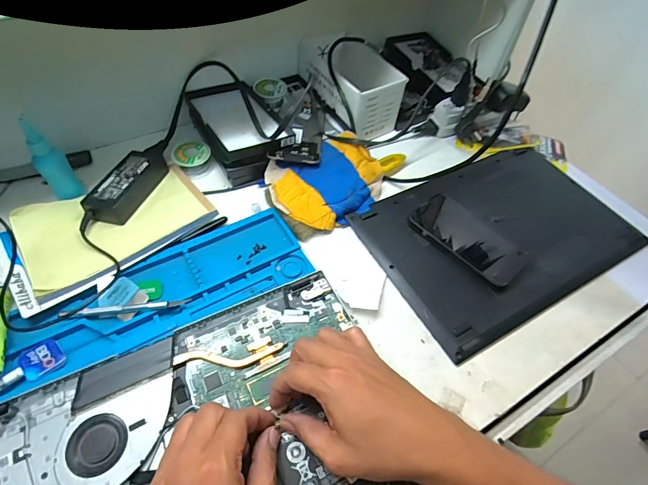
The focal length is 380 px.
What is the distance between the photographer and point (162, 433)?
33.8 cm

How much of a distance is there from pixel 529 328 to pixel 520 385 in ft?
0.23

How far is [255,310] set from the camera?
417 millimetres

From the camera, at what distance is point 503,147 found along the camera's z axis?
2.131 ft

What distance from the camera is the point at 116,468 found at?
319mm

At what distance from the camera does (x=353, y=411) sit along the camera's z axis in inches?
11.08

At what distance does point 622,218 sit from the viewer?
555 millimetres

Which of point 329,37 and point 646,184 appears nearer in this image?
point 329,37

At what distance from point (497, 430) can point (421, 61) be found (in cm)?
64.7

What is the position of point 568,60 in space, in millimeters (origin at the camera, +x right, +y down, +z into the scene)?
(877, -655, 1365)

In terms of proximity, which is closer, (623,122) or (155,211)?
(155,211)

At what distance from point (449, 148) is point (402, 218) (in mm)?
207

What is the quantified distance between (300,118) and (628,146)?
1221mm

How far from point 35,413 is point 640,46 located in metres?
1.58

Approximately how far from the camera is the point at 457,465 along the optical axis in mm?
268

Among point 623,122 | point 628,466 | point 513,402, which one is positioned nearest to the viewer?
point 513,402

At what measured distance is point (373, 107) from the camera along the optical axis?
23.35 inches

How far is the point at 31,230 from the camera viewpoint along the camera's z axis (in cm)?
45.4

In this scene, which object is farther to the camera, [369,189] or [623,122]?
[623,122]

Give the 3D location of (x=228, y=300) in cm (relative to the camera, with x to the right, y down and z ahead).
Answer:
(-11.1, 6.7, 44.2)

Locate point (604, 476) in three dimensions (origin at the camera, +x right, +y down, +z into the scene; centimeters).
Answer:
(81.8, 68.3, 111.0)

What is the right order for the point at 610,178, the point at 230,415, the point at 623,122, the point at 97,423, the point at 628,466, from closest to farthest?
the point at 230,415 < the point at 97,423 < the point at 628,466 < the point at 623,122 < the point at 610,178

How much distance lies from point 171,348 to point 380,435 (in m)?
0.22
